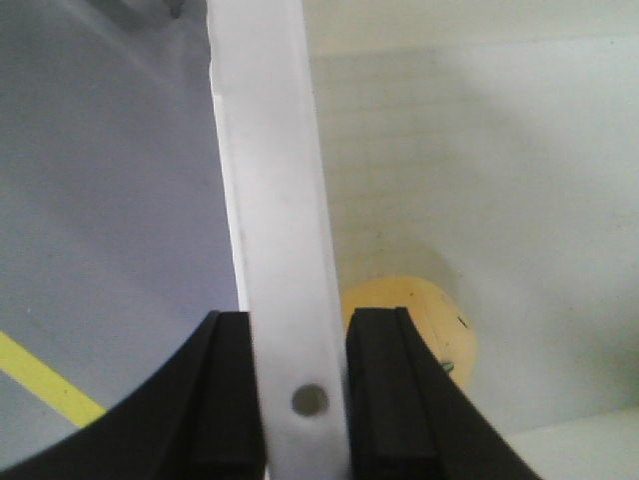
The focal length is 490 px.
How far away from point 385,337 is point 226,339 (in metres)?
0.031

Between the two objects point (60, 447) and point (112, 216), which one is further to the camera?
point (112, 216)

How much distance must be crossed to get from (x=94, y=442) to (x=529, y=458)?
0.284 metres

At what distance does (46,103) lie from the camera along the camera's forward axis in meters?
1.074

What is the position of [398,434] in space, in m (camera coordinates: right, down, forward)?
(0.013, 0.032, 0.073)

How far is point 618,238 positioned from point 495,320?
0.106 meters

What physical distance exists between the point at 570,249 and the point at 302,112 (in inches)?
11.97

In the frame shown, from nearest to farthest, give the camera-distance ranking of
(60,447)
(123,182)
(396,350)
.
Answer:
(60,447)
(396,350)
(123,182)

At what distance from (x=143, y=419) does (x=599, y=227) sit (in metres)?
0.345

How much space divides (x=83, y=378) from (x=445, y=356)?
1.125 meters

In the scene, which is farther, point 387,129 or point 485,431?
point 387,129

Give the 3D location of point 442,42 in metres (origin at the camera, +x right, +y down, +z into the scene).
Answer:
(0.089, -0.116, 0.328)

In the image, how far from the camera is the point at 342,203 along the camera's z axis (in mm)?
316

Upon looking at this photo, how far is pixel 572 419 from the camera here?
1.049 feet

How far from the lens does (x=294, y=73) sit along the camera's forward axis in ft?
0.295

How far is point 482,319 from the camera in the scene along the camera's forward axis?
318 millimetres

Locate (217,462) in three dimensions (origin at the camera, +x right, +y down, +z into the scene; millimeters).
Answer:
(-13, 36, 72)

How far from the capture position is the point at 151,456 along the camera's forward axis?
0.211 ft

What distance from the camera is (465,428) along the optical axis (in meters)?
0.075

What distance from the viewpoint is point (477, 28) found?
0.311 m

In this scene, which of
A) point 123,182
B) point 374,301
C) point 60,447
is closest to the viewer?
point 60,447

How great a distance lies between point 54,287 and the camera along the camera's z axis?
112.0cm

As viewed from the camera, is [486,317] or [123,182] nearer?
[486,317]
